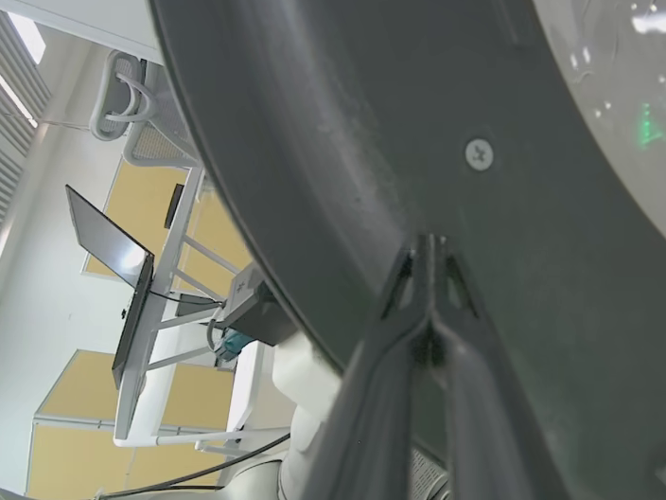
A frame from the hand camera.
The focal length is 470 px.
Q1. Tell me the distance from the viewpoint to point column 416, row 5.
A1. 13.0 cm.

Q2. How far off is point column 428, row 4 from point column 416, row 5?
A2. 0.4 cm.

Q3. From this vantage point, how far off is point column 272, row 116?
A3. 13.4 cm.

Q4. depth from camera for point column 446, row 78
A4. 13.3 cm.

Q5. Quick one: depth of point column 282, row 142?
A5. 13.5 cm.

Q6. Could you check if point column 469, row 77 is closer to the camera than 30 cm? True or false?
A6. True.

